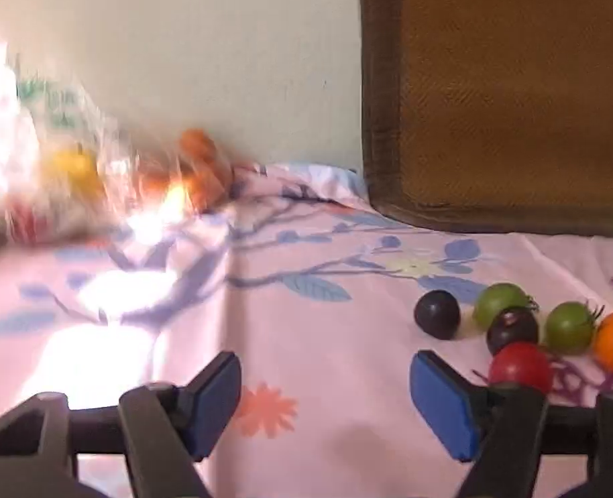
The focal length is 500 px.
Guess how far the point at (531,66) is from the lens. Reply in plain English.
The point at (531,66) sits 17.0 in from the camera.
From this vantage point, how far off is the red tomato located at (521,368)? Reply in plain English.
The distance from the camera to the red tomato located at (521,368) comes out to 7.5 in.
the depth at the dark plum located at (437,313)? Reply in plain English.
From the viewpoint of this photo, the dark plum located at (437,313) is 9.5 in away.
Camera-to-brown woven mat located at (520,67) range? Reply in plain English.
In camera coordinates, the brown woven mat located at (520,67) has a depth of 17.1 in.
What's the z-distance of the point at (253,120) from the camera? Reply in plain English.
Seen from the camera, the point at (253,120) lies at a depth of 18.2 in.
Which object lies further away from the lens, the pink flowered cloth located at (308,335) or the point at (356,125)? Reply in plain English.
Between the pink flowered cloth located at (308,335) and the point at (356,125), the more distant from the lens is the point at (356,125).
Would you say the point at (523,254) is behind the point at (297,435), depth-wise, from the camera's view?
Yes
